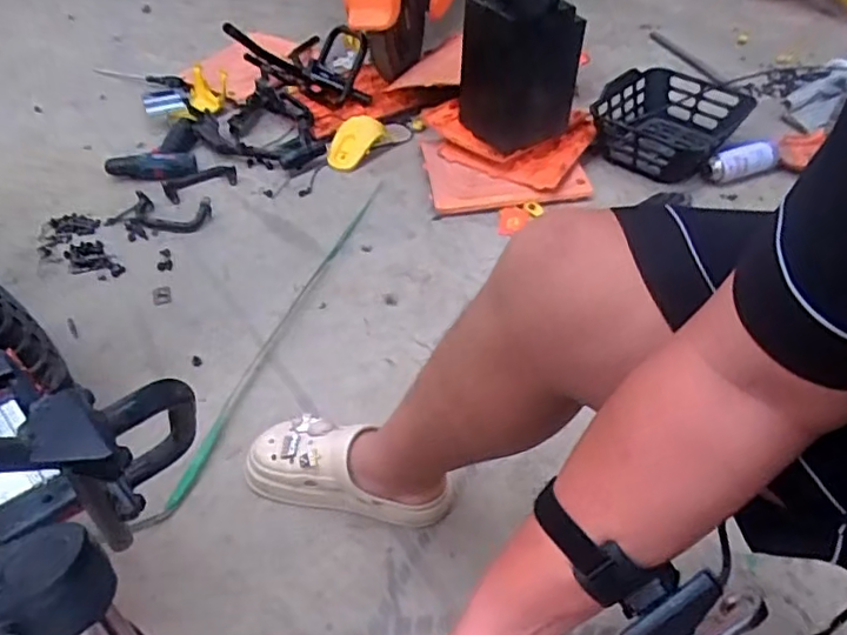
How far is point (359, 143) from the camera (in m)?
1.46
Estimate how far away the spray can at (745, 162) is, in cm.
140.3
